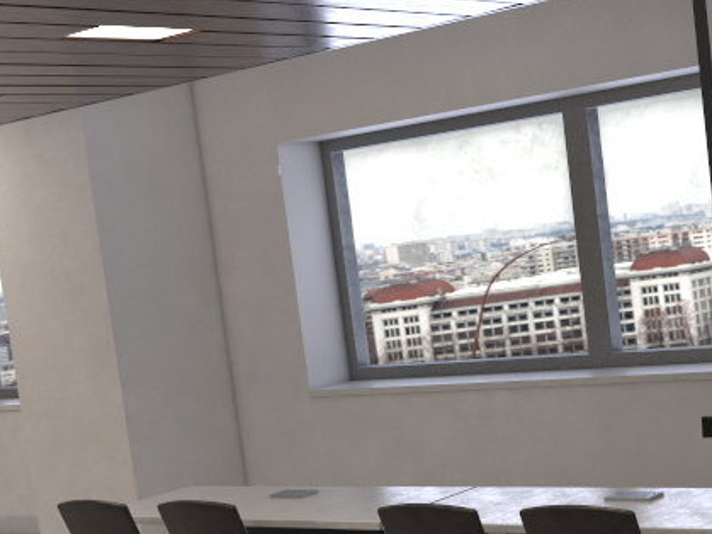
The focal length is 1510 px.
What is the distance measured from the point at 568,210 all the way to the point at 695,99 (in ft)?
3.02

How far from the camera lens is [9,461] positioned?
10.6 metres

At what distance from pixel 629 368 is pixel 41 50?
3.81 meters

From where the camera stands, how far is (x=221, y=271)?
29.8 feet

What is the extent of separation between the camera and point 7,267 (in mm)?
8945

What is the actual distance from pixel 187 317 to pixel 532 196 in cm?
218

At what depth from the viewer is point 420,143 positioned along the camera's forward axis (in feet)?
28.2

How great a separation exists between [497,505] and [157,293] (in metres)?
4.01

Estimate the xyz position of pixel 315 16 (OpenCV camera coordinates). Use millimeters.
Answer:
(-128, -800, 4961)

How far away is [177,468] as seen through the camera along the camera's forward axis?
8698 mm

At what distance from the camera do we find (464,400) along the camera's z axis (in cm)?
803

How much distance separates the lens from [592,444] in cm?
754

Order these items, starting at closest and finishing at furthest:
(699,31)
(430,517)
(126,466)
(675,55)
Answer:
(430,517) → (699,31) → (675,55) → (126,466)

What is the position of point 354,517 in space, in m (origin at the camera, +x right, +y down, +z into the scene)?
(-0.01, 0.88, 5.22)

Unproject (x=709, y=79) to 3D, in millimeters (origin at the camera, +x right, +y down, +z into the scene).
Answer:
(1468, -776, 6293)

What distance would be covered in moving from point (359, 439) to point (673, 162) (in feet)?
7.77

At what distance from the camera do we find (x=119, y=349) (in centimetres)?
846

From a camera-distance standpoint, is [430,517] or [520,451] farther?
[520,451]

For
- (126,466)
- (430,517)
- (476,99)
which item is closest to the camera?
(430,517)

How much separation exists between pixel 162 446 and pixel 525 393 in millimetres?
2198

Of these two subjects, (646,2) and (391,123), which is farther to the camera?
(391,123)

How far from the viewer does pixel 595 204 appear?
7.84 metres

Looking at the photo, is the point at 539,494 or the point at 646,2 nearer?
the point at 539,494
